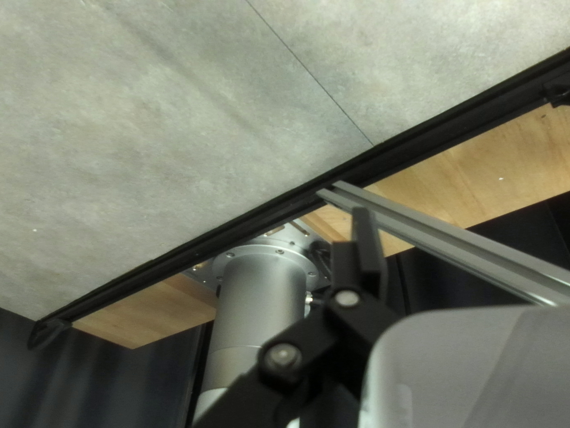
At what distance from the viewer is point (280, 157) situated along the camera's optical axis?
367 mm

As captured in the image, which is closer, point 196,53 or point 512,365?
point 512,365

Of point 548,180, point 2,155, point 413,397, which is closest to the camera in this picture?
point 413,397

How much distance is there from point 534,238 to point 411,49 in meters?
0.42

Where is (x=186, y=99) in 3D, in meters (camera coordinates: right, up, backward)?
(-0.074, 0.087, -0.329)

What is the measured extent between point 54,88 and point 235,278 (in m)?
0.24

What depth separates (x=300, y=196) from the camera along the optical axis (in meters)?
0.38

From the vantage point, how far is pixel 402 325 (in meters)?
0.08

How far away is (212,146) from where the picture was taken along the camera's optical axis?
36.4 cm

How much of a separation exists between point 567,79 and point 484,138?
79 mm

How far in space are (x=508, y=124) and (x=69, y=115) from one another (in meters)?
0.35

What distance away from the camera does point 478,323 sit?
7.8 centimetres

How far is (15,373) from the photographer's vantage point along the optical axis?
62.6 centimetres

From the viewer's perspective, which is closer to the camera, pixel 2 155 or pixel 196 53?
pixel 196 53

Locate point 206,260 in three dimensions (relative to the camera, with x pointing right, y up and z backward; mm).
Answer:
(-84, -50, -465)

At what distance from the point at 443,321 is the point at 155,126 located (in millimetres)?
319

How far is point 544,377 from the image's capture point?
0.218ft

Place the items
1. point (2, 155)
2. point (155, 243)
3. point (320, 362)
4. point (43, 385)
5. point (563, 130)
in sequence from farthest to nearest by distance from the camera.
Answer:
point (43, 385)
point (155, 243)
point (2, 155)
point (563, 130)
point (320, 362)

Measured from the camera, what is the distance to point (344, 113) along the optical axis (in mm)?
325

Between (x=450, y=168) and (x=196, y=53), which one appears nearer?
(x=196, y=53)

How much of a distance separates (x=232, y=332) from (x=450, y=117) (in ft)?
0.91

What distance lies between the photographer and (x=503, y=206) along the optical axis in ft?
1.29

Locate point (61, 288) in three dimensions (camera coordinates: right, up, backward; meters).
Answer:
(-0.296, -0.099, -0.584)
